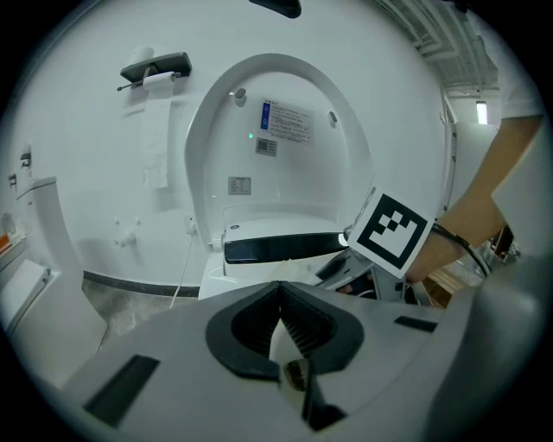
Given the spot at pixel x=376, y=229 and the spot at pixel x=315, y=249, the farther one from the lens is the spot at pixel x=315, y=249.
The range from the camera to the spot at pixel x=262, y=129 is 265 mm.
The spot at pixel x=368, y=189 lies at roughly 300 mm from the camera.
The spot at pixel x=301, y=124 lies at roughly 292 mm from the camera.
The camera's distance to the spot at pixel x=289, y=303 comes out to 88 mm.
The real-world distance between the spot at pixel x=262, y=129 and the spot at pixel x=376, y=229 is approximately 302 mm.
